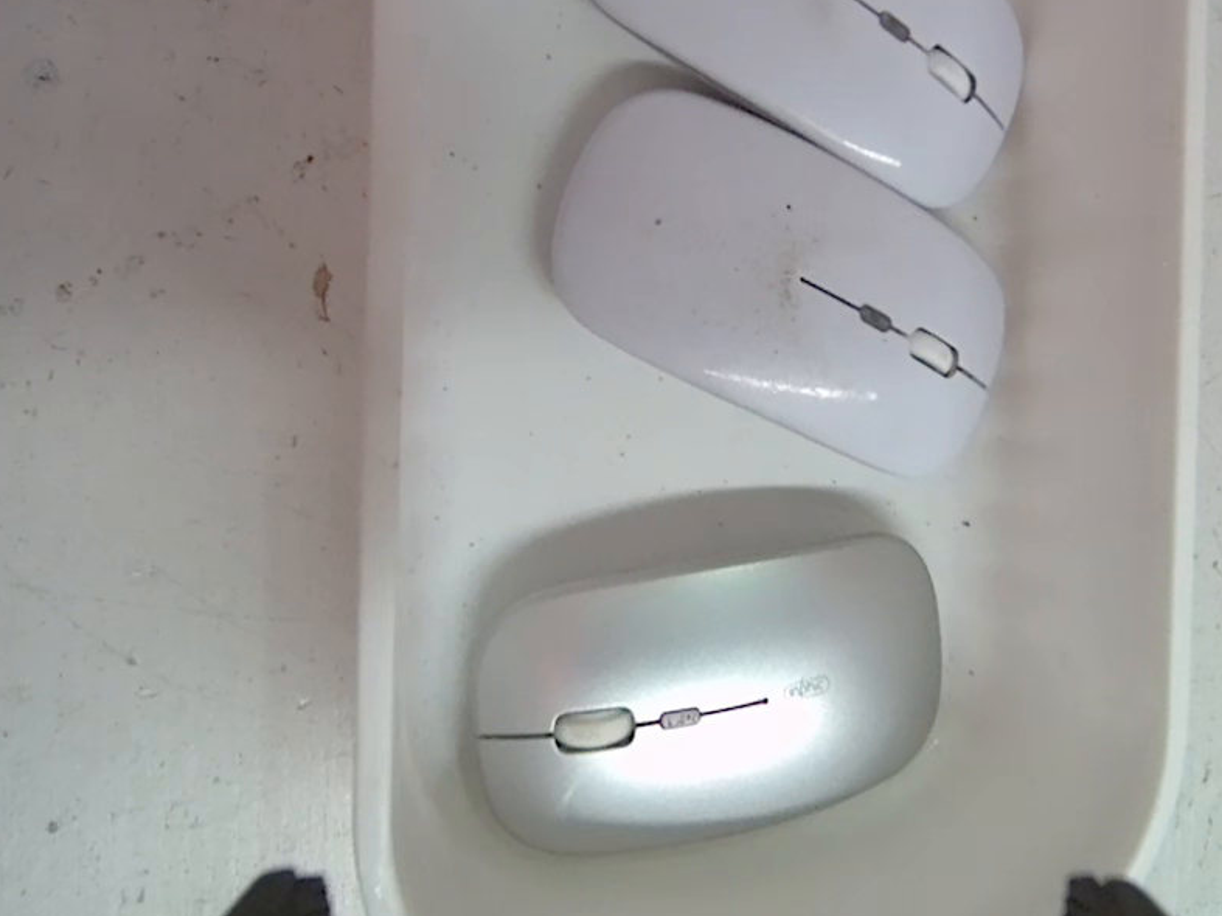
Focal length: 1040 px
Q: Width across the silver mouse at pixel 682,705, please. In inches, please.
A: about 2.1 inches
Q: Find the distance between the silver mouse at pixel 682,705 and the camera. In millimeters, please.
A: about 222 millimeters
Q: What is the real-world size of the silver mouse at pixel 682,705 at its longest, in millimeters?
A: about 107 millimeters
